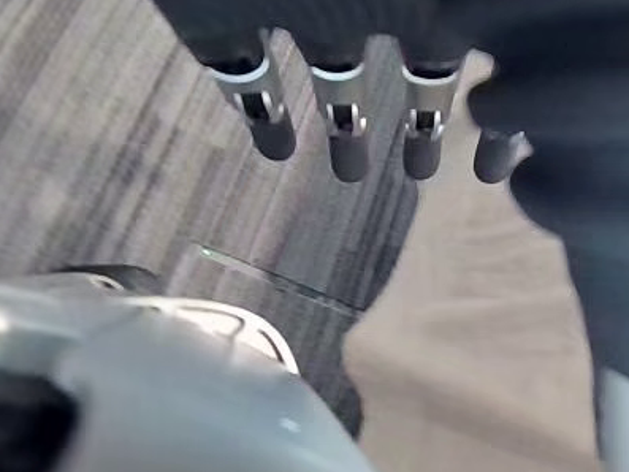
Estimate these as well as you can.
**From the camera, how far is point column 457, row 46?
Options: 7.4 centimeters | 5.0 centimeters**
7.4 centimeters

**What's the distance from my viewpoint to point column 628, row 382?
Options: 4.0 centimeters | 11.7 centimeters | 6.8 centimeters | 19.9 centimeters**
6.8 centimeters

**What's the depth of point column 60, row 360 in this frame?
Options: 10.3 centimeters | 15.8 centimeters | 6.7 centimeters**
10.3 centimeters

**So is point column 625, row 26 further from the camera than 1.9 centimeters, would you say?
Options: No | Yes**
Yes

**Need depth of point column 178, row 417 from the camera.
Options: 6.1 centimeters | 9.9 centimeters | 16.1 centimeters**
9.9 centimeters

